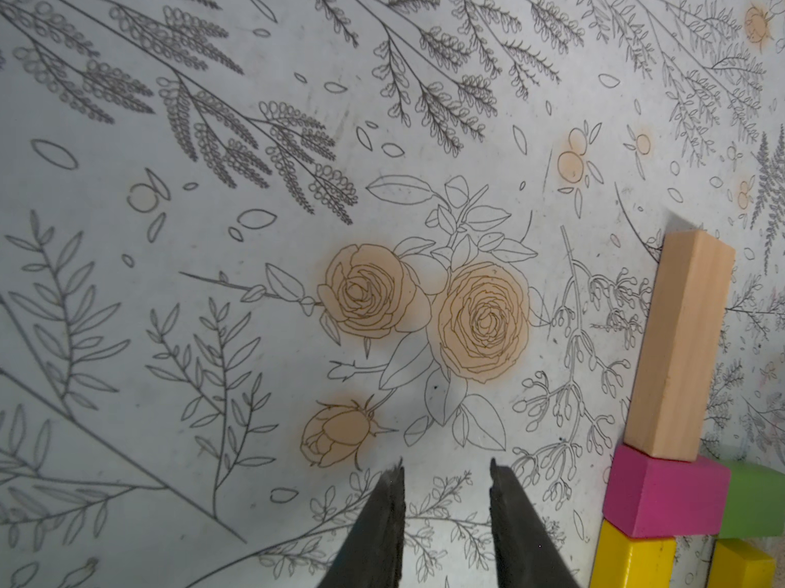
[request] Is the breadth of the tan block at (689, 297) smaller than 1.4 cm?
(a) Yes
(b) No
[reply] (b) No
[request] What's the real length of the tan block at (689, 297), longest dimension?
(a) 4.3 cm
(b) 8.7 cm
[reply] (b) 8.7 cm
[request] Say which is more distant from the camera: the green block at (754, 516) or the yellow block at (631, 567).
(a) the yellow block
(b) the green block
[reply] (b) the green block
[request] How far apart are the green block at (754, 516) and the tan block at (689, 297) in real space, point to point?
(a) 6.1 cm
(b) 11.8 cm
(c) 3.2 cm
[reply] (b) 11.8 cm
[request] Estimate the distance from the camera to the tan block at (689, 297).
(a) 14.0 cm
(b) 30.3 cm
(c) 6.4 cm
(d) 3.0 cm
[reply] (a) 14.0 cm
